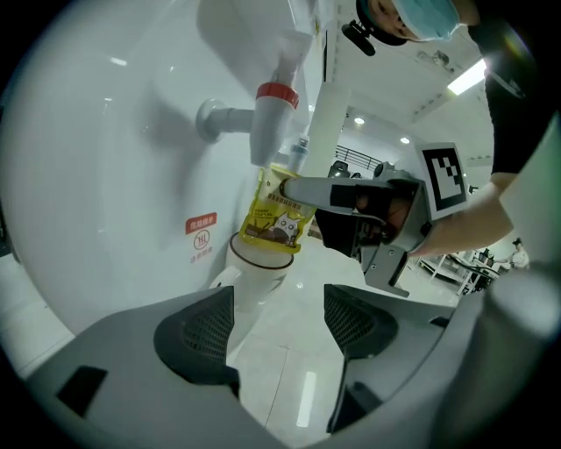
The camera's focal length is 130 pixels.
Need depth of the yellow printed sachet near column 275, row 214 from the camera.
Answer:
Somewhere near 15 centimetres.
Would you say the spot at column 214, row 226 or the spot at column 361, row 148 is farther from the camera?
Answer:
The spot at column 361, row 148 is the more distant one.
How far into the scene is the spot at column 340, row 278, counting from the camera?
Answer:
Roughly 115 centimetres.
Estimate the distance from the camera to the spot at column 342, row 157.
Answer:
Estimated at 626 centimetres.
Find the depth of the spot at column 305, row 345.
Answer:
About 53 centimetres from the camera.
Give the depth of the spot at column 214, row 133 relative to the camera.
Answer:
About 8 centimetres.
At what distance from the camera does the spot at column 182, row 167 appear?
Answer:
7 centimetres or so.
